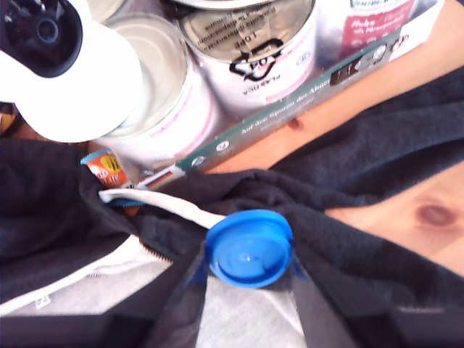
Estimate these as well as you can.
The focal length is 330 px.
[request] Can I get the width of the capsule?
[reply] 3.0 cm.
